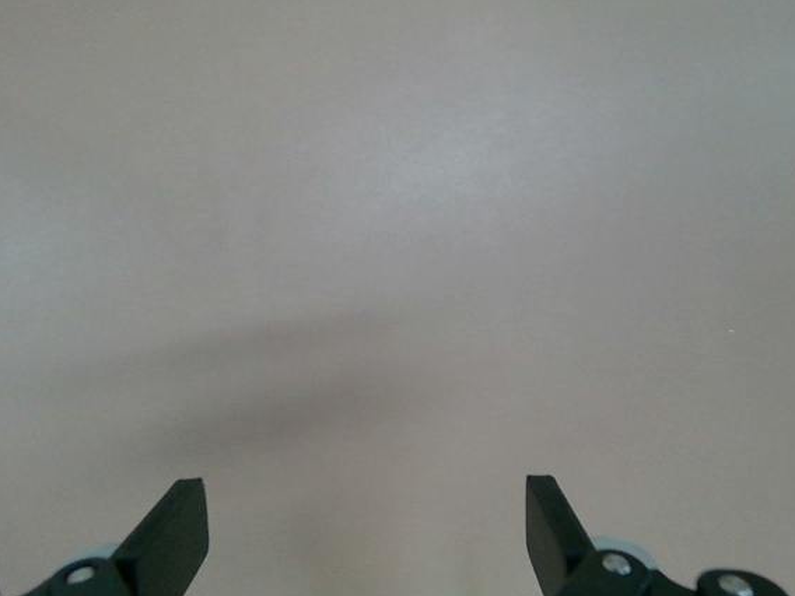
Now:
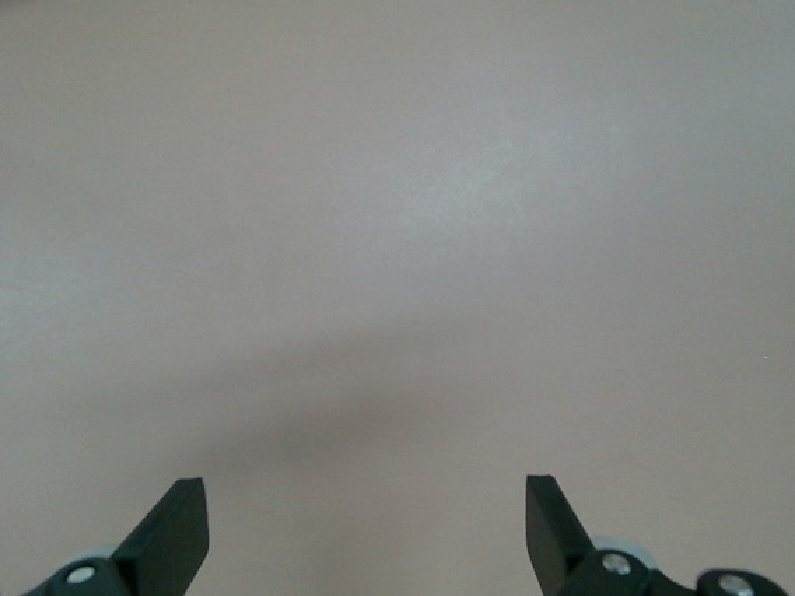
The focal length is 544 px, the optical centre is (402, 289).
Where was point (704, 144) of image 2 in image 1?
[687, 124]
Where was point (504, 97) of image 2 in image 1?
[498, 67]
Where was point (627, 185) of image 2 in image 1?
[612, 160]
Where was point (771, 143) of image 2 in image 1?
[750, 126]
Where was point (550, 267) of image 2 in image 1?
[535, 238]
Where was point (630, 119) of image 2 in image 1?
[618, 96]
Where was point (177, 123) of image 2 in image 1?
[168, 76]
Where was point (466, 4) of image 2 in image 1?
out of view
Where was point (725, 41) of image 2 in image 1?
[713, 24]
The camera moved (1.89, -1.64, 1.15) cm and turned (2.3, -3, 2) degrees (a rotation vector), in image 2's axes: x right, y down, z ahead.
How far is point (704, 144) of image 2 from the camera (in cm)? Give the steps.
Match in image 1: (687, 124)
Lens distortion: small
Corrected for the turn = (687, 124) rotated by (-2.3, 3, -2) degrees = (715, 133)
Parallax in x = 715 - 704 = 11 px
Pixels from centre = 715 - 402 = 313 px
Depth = (focal length · move right - pixels from centre · move ahead) / parallax = (544 · 1.89 - 313 · 1.15) / 11 = (1028.16 - 359.95) / 11 = 668.21 / 11 = 60.7 cm
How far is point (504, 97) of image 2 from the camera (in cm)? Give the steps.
Match in image 1: (498, 67)
Lens distortion: small
Corrected for the turn = (498, 67) rotated by (-2.3, 3, -2) degrees = (519, 86)
Parallax in x = 519 - 504 = 15 px
Pixels from centre = 519 - 402 = 117 px
Depth = (focal length · move right - pixels from centre · move ahead) / parallax = (544 · 1.89 - 117 · 1.15) / 15 = (1028.16 - 134.55) / 15 = 893.61 / 15 = 59.6 cm
